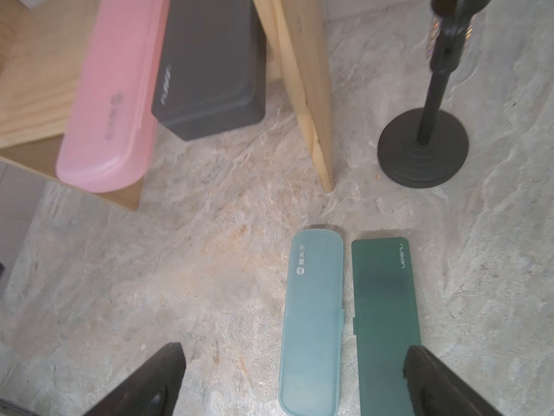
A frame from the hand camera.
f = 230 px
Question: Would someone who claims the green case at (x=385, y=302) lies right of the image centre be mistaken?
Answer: no

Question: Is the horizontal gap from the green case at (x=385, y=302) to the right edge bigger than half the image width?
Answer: no

